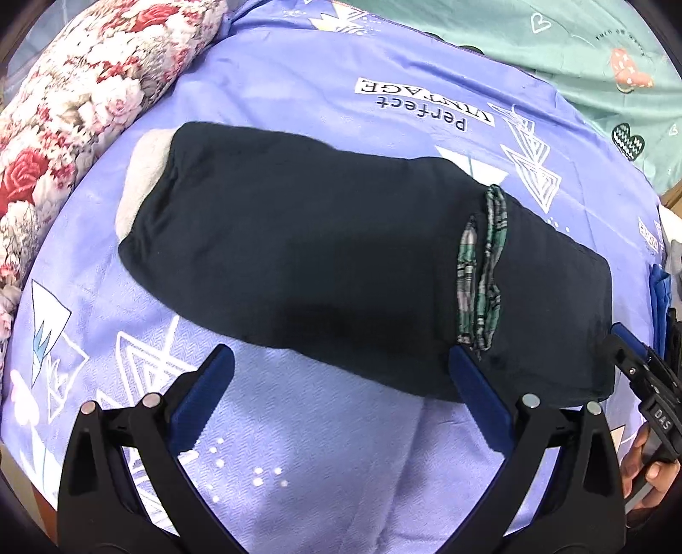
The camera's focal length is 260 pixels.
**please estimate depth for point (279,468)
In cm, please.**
About 13cm.

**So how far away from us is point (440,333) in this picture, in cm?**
About 16cm.

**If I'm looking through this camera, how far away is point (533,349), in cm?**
About 16cm.

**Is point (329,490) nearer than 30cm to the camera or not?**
Yes.

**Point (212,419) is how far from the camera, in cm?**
About 14cm.

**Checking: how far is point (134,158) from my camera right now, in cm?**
About 14cm.

